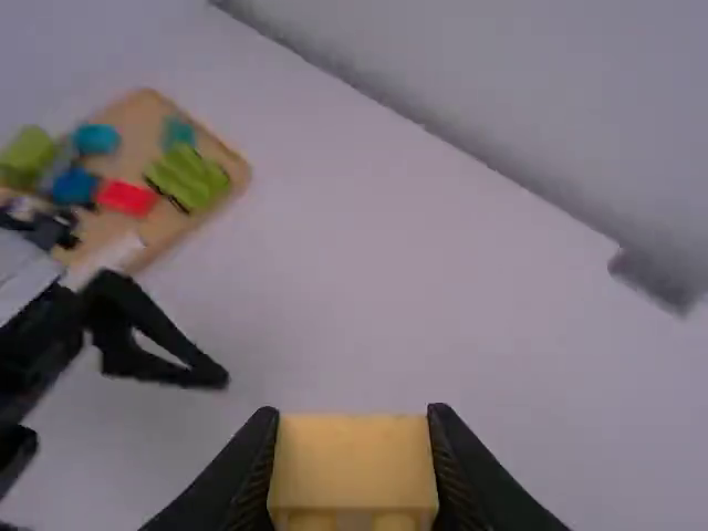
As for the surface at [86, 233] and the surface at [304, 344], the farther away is the surface at [86, 233].
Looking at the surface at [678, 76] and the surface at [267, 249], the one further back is the surface at [267, 249].
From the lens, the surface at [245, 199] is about 46 cm away.
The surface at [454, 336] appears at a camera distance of 35 cm.
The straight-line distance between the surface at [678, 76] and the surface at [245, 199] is 38 cm.
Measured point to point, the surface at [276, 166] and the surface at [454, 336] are 27 cm apart.
